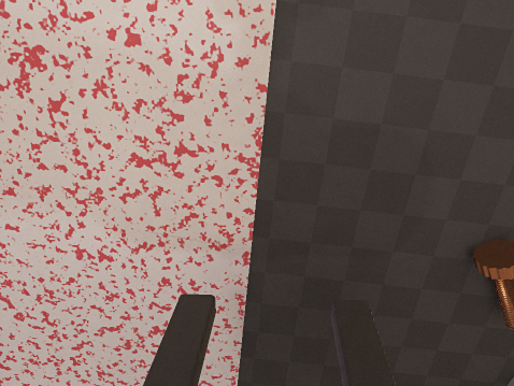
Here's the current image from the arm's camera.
What's the distance from the claw tips to the bolt?
Roughly 10.0 centimetres.

How far is the spot at [38, 275] from the end effector fingertips?
Roughly 13.2 centimetres.

How much space is there between your fingertips and the spot at [331, 47]?
Roughly 9.4 centimetres.

